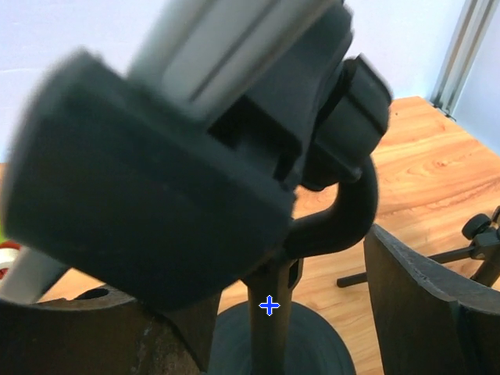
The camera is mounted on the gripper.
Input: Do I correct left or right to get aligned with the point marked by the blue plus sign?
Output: left
